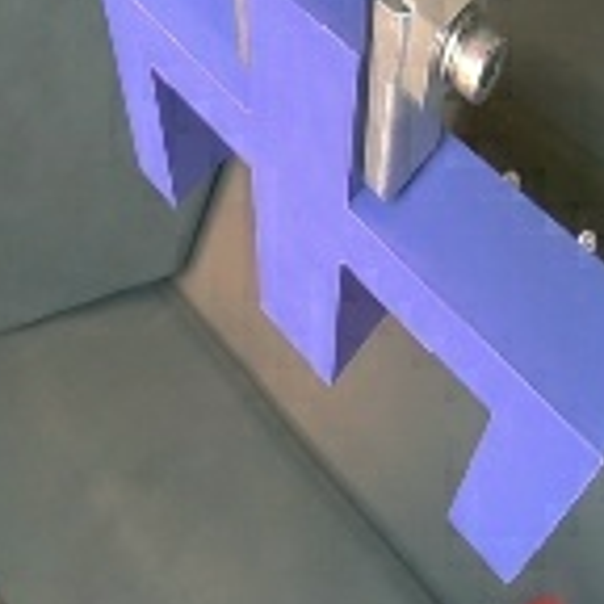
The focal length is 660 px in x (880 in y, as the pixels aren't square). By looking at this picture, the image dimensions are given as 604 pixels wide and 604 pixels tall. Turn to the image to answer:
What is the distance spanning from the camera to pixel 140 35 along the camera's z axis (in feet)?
0.586

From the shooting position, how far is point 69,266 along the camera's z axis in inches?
20.26

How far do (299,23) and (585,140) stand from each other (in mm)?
299

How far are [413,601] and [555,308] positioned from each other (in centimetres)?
33.8

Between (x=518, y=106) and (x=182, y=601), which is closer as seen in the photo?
(x=518, y=106)

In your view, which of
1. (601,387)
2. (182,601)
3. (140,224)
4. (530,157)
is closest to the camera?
(601,387)

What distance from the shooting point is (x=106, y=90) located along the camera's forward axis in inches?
18.35

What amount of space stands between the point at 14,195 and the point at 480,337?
0.435m

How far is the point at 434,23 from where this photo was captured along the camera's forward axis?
0.103 m

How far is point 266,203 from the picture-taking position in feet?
0.556

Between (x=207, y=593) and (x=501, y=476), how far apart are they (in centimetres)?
33.6

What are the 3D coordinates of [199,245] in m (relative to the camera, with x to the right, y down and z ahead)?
(-0.082, -0.035, 0.525)

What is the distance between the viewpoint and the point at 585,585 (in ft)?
1.302

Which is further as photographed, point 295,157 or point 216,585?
point 216,585

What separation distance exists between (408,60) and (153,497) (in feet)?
1.332

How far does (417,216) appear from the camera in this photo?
0.144 meters

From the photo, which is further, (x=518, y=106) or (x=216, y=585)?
(x=216, y=585)

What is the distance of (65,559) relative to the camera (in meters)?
0.459

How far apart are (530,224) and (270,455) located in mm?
359

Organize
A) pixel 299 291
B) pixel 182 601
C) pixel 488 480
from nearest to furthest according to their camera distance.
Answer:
pixel 488 480 < pixel 299 291 < pixel 182 601

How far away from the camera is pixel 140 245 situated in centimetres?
51.6

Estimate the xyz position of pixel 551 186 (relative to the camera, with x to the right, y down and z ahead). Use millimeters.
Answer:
(146, -51, 379)

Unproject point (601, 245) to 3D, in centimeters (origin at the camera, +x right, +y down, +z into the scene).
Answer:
(17.0, -2.4, 36.9)
